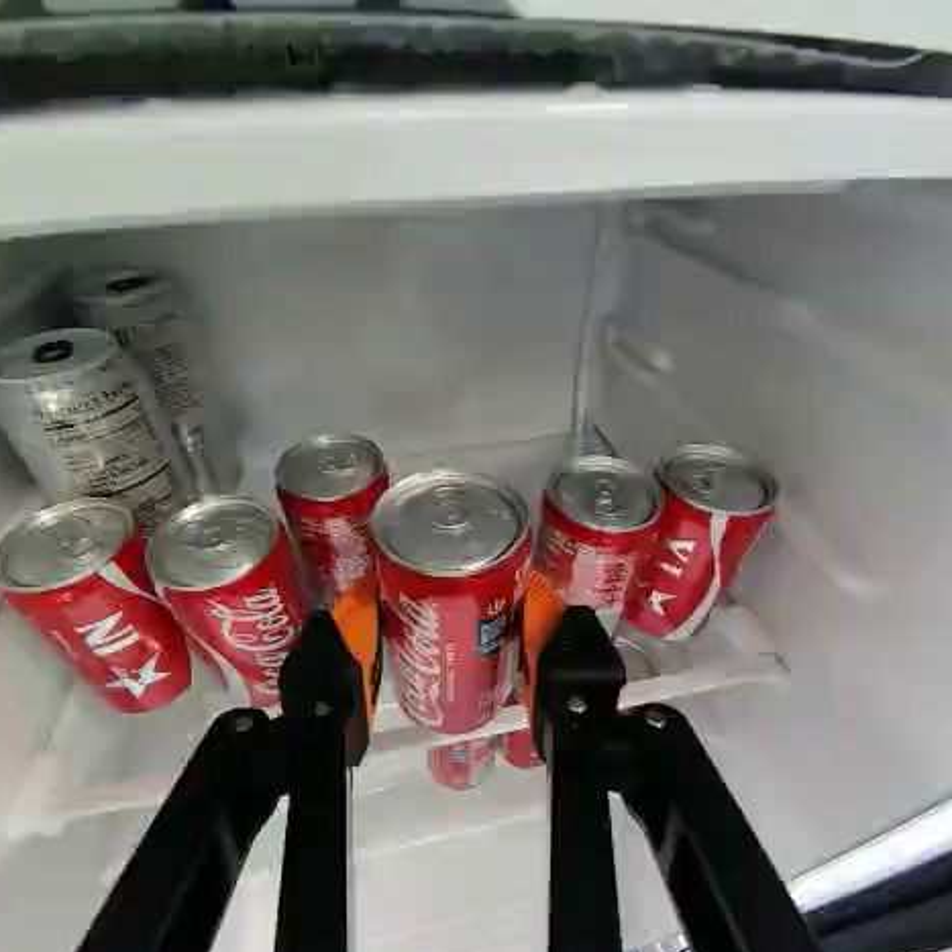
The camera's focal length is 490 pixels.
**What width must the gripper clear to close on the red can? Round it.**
Approximately 5 cm

